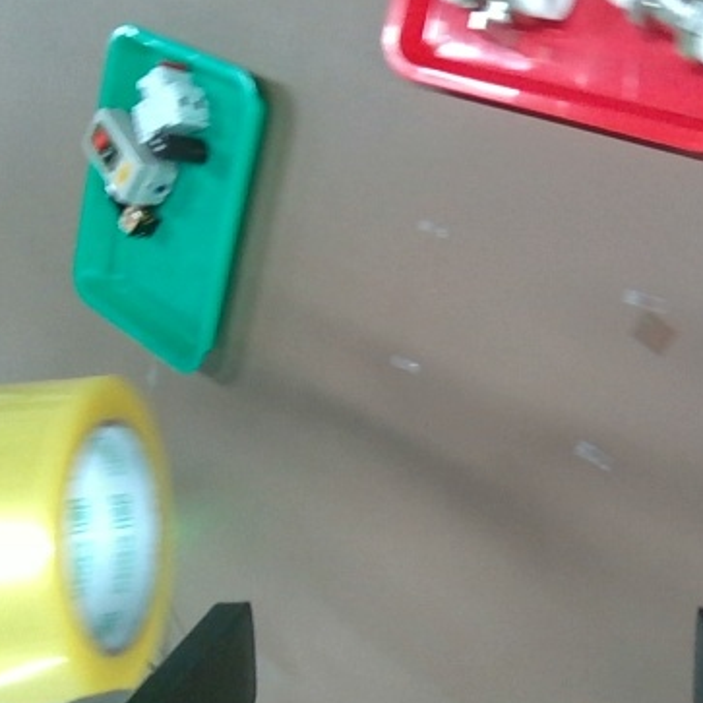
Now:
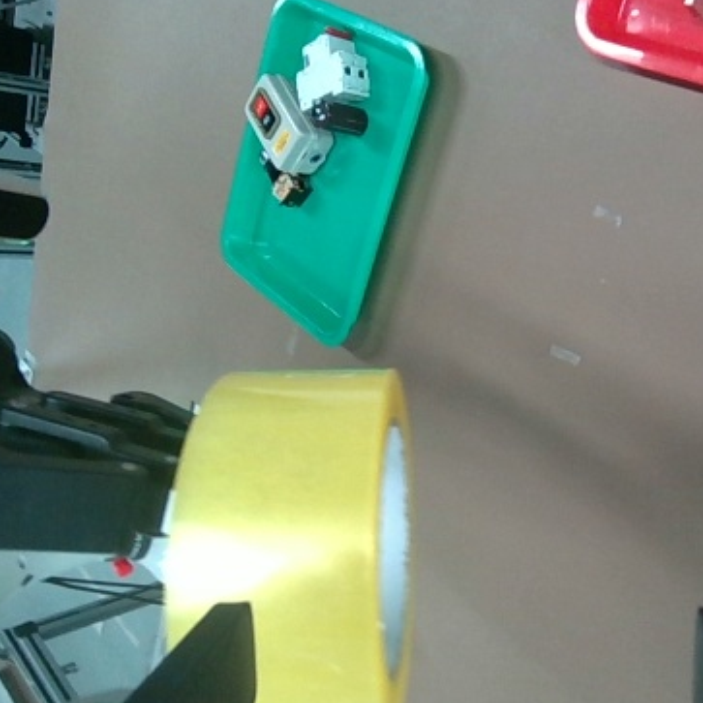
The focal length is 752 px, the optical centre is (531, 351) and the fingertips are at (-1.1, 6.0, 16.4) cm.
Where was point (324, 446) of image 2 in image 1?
[5, 442]
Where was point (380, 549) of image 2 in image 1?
[68, 531]
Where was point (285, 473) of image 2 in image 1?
out of view
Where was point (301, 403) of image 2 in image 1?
out of view
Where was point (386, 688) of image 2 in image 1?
[89, 657]
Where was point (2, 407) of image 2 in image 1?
out of view
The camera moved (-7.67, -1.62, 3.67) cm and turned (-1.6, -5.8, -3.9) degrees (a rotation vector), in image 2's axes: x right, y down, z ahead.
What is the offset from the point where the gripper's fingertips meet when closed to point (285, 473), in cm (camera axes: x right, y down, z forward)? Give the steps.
Match in image 1: out of view, so can't triangulate
Estimated depth: about 21.8 cm
Right of the camera = (x - centre x) * depth / focal length = (285 - 531) * 21.8 / 752 = -7.1 cm
Down from the camera = (y - centre y) * depth / focal length = (473 - 351) * 21.8 / 752 = 3.5 cm
From the fingertips = (right, down, depth) - fingertips = (-7.1, 3.5, 21.8) - (-1.1, 6.0, 16.4) = (-6.0, -2.5, 5.4) cm
Between the fingers? no
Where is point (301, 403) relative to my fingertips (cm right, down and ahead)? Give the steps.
Match in image 1: out of view, so can't triangulate
Estimated depth: about 23.7 cm
Right of the camera = (x - centre x) * depth / focal length = (301 - 531) * 23.7 / 752 = -7.2 cm
Down from the camera = (y - centre y) * depth / focal length = (403 - 351) * 23.7 / 752 = 1.6 cm
From the fingertips = (right, down, depth) - fingertips = (-7.2, 1.6, 23.7) - (-1.1, 6.0, 16.4) = (-6.1, -4.4, 7.3) cm
Between the fingers? no
